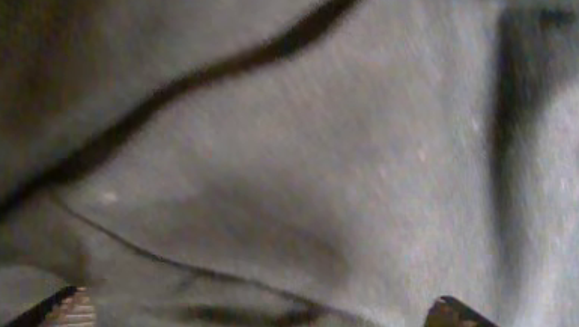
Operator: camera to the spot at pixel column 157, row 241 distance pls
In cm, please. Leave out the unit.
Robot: 12
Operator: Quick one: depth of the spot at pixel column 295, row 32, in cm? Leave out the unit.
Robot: 11
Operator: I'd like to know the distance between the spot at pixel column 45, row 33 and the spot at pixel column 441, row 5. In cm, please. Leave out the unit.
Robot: 9
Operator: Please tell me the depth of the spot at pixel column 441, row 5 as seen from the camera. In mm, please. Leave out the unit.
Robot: 122
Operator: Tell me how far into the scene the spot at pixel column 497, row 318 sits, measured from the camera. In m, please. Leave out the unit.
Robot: 0.17
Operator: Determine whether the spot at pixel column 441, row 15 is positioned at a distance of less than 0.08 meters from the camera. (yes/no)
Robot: No.
